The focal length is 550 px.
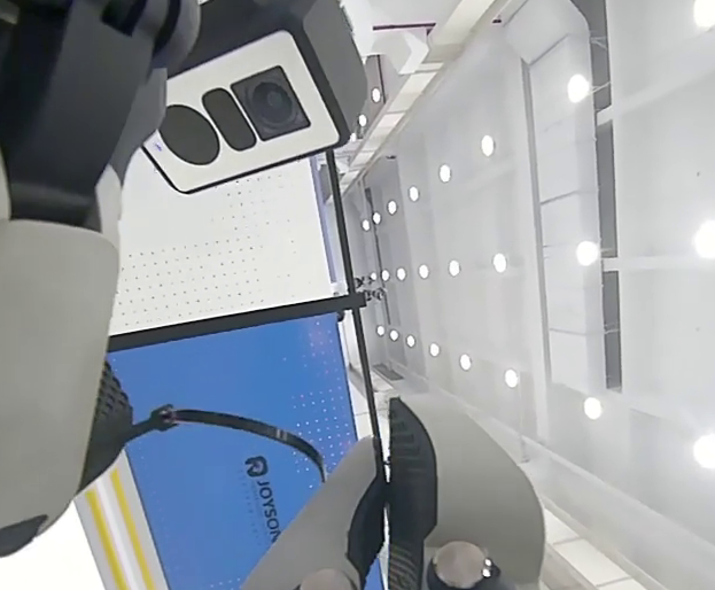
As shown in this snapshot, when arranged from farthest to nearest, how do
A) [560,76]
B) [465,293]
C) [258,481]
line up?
[465,293] → [560,76] → [258,481]

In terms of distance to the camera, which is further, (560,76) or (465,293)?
(465,293)

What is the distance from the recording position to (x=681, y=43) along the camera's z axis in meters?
3.98

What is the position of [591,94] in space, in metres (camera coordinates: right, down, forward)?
(1.883, -1.609, 4.771)

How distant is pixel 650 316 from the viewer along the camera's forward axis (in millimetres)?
4320

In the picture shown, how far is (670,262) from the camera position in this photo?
4118mm

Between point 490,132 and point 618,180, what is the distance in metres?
1.72

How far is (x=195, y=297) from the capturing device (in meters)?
1.54

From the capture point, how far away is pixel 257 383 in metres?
1.59

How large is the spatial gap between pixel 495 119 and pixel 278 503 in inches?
199.07

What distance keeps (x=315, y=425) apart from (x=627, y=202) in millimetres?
3802

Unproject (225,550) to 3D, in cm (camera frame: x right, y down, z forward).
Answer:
(-43.6, 81.5, 170.8)

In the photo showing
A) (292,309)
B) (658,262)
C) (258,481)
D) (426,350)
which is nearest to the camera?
(292,309)

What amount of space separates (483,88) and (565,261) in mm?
2024

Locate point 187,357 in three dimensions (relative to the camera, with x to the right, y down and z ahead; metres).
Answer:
(-0.474, 0.184, 1.571)

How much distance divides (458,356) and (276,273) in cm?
587.1

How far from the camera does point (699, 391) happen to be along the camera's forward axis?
3.92 meters

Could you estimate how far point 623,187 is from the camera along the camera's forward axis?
452.1 cm

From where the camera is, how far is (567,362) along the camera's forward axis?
17.256 feet

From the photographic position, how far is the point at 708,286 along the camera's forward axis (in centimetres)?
381.8

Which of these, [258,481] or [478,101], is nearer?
[258,481]

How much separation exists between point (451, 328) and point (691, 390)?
3551 millimetres

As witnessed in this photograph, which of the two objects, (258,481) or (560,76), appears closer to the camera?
(258,481)
